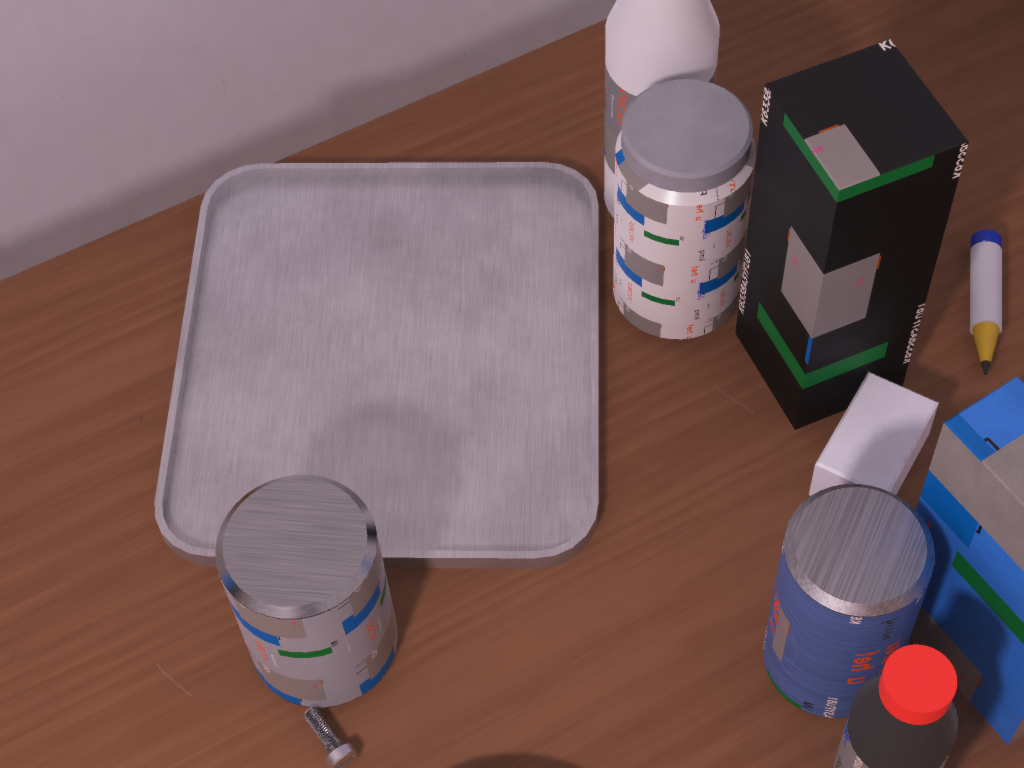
Seen from the camera, the surface at (x=994, y=382) lies at a depth of 96.1 cm.
From the jar at pixel (x=681, y=207) to the box at pixel (x=844, y=227) it is 10.2 cm.
Of the jar at pixel (x=681, y=207) and the can at pixel (x=844, y=594), the shallower in depth is the can.
The box at pixel (x=844, y=227) and the surface at (x=696, y=301) differ in depth, and the closer of them is the box at pixel (x=844, y=227).
The surface at (x=293, y=146) is at a depth of 139.0 cm.
The estimated depth of the surface at (x=432, y=393) from the camera is 96.8 cm.
Measured from the camera, the surface at (x=933, y=81) is 108.1 cm away.
The surface at (x=1004, y=561) lies at roughly 75.8 cm from the camera.
